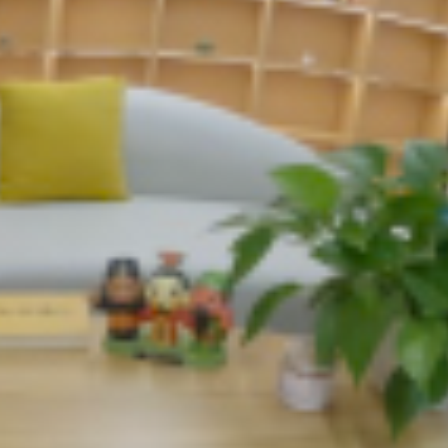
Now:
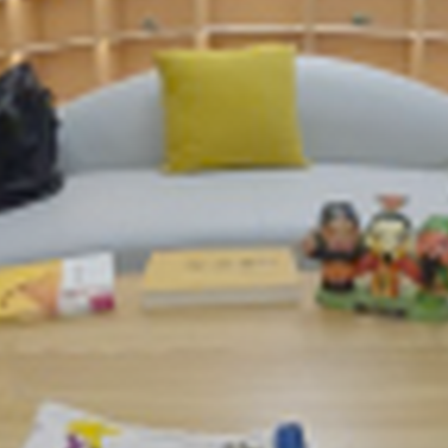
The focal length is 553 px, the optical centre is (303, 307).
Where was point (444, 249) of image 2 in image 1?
[213, 305]
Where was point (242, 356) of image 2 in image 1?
[34, 401]
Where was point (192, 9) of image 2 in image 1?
[44, 28]
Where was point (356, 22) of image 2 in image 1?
[200, 48]
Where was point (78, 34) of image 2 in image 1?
out of view
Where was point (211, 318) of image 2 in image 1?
[11, 363]
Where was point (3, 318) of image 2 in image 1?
out of view
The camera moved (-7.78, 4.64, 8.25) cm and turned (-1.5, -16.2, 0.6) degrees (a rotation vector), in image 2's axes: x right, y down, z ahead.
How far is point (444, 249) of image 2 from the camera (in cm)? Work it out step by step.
Same point in image 1: (213, 305)
Lens distortion: small
Corrected for the turn = (213, 305) rotated by (1.5, 16.2, -0.6) degrees = (370, 291)
Disparity in x = 370 - 444 = -74 px
Pixels from centre = 370 - 303 = 67 px
Depth = (focal length · move right - pixels from centre · move ahead) / disparity = (553 · (-7.78) - 67 · 8.25) / (-74) = (-4302.34 - 552.75) / (-74) = -4855.09 / (-74) = 65.6 cm
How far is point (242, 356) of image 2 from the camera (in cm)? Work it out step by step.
Same point in image 1: (34, 401)
Lens distortion: too large to triangulate
Estimated depth ≈ 59.6 cm
